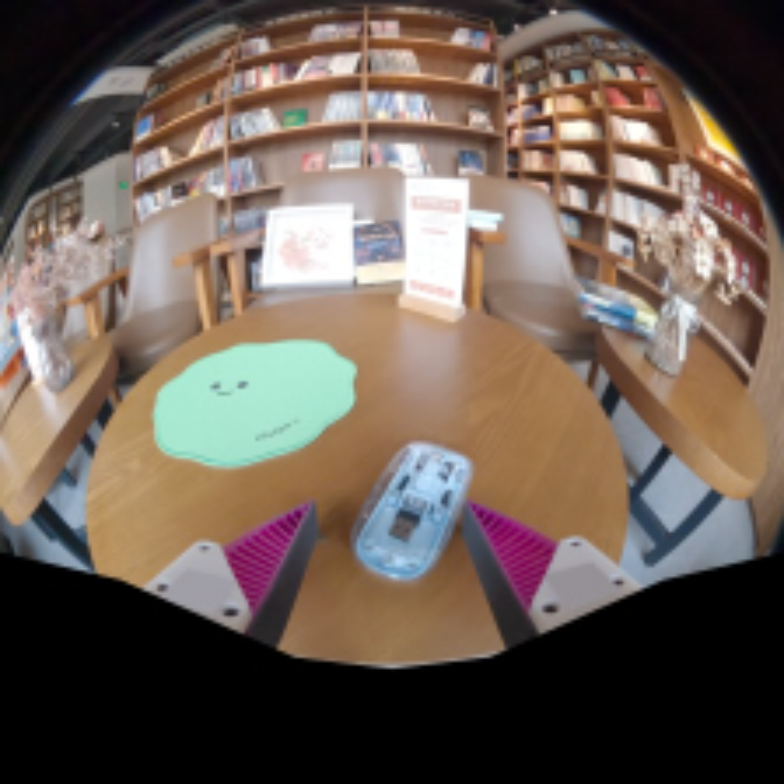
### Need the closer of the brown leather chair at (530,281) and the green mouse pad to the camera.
the green mouse pad

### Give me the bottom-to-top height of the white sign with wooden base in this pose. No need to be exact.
205mm

